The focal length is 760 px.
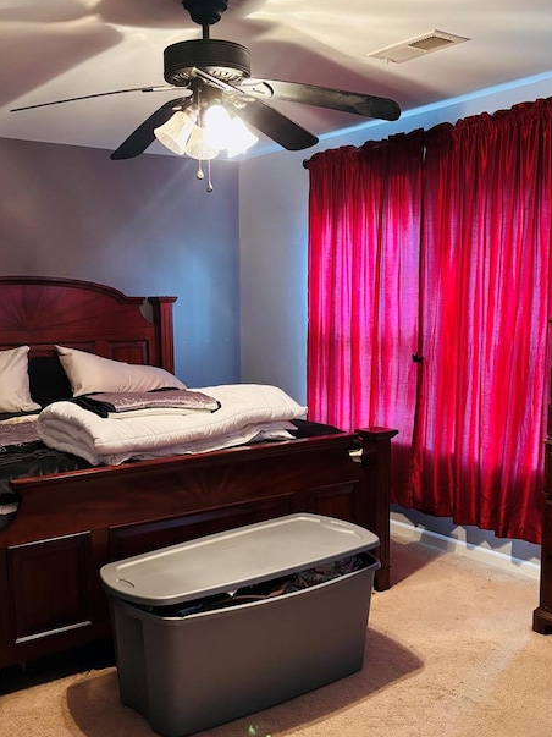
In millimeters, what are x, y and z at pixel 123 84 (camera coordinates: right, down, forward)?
(-683, -1264, 3508)

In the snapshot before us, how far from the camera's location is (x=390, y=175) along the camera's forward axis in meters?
4.21

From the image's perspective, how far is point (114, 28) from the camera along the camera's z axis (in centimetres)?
279

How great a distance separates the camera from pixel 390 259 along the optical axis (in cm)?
424

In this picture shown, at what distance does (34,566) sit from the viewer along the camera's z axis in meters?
2.56

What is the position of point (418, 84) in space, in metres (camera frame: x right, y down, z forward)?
(0.65, -1.30, 3.65)

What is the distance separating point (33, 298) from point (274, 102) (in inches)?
72.0

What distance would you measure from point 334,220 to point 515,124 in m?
1.22

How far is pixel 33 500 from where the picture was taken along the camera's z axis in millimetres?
2542

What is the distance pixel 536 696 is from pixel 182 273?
3.49m

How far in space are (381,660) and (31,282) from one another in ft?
9.61

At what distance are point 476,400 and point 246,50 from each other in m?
2.04

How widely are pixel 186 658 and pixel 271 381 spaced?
314cm

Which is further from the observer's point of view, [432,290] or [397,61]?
[432,290]

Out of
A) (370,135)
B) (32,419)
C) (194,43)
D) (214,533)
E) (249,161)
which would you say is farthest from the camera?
(249,161)

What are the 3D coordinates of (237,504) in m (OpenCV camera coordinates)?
(-0.16, 0.55, 3.04)

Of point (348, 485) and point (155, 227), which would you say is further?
point (155, 227)

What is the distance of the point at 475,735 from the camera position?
236 cm

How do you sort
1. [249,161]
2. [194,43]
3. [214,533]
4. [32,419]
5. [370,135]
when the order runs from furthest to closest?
1. [249,161]
2. [370,135]
3. [32,419]
4. [214,533]
5. [194,43]

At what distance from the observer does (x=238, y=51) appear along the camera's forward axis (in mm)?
2514

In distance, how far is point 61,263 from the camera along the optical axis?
4.66 metres

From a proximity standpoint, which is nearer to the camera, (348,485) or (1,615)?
(1,615)

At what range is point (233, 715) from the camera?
2415 millimetres
